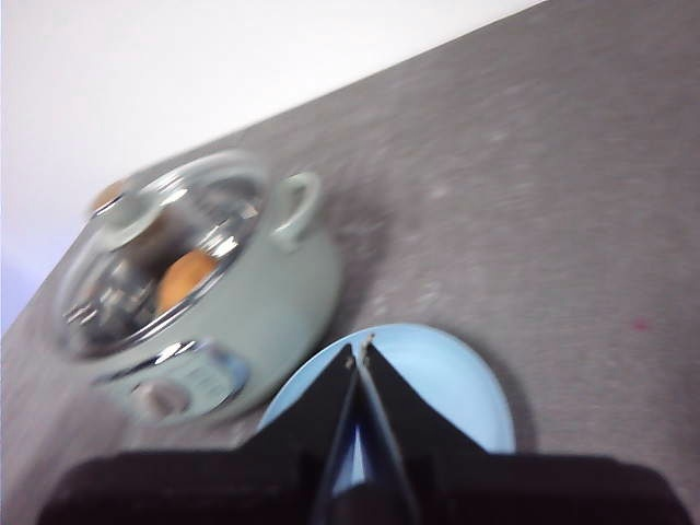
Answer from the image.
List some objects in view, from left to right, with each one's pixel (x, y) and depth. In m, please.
1. orange round object: [184, 275]; 0.436 m
2. light blue plate: [446, 373]; 0.361 m

